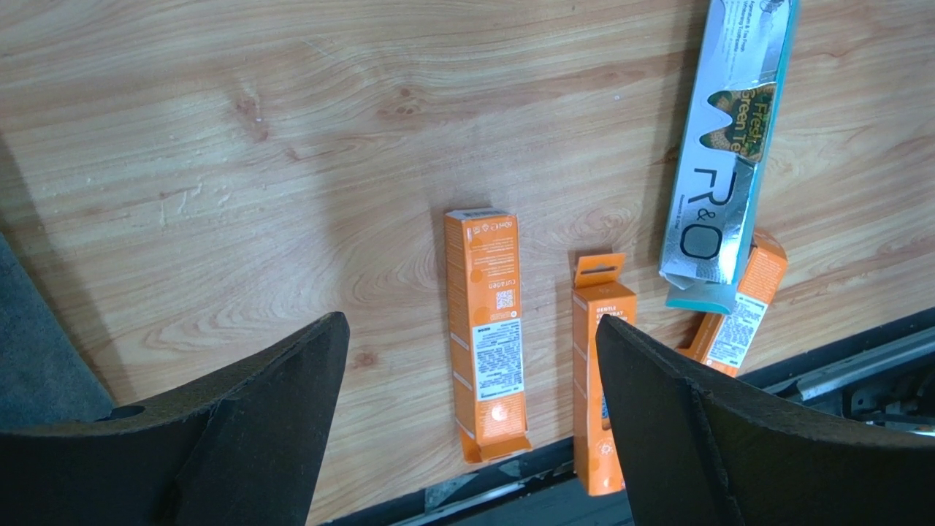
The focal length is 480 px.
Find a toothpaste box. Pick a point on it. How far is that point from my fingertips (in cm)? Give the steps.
Where the fingertips would meet: pixel (471, 328), depth ≈ 14.9 cm
Toothpaste box: pixel (751, 24), depth ≈ 29.3 cm
Forward = object depth − fingertip depth = 29.3 − 14.9 = 14.4 cm
Right of the fingertips ≈ 17.4 cm
Down from the fingertips ≈ -17.1 cm
Straight-line distance = √(forward² + right² + down²) = √(14.4² + 17.4² + (-17.1)²) = 28.3 cm
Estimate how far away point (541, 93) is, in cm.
31.3
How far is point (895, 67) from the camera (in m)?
0.377
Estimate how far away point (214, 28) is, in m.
0.259
